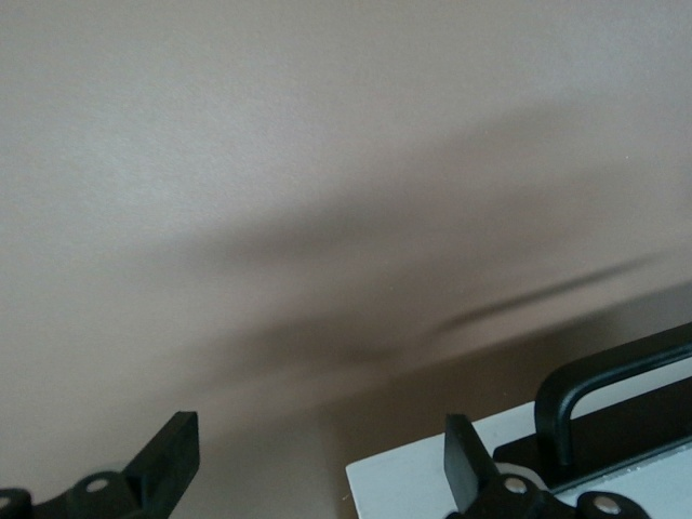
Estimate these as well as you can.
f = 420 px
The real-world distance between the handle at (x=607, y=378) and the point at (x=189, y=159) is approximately 233 millimeters.
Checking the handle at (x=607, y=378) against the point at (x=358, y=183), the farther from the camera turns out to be the point at (x=358, y=183).
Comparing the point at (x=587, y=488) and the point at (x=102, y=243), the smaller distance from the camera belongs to the point at (x=587, y=488).
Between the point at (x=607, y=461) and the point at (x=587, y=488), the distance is 13 millimeters.
